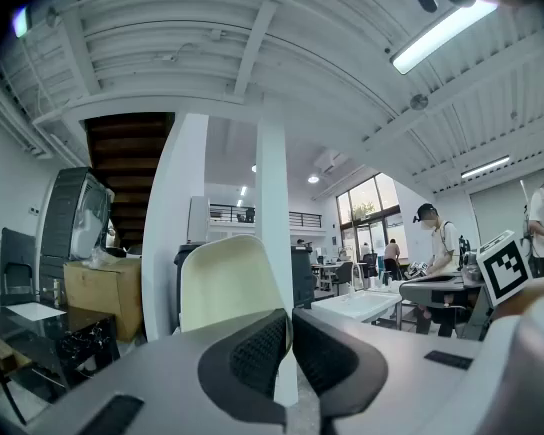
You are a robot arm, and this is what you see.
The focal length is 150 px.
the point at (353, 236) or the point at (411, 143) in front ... point at (411, 143)
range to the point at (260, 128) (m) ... 1.39
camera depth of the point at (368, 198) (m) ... 5.52
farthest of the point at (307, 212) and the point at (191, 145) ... point at (307, 212)
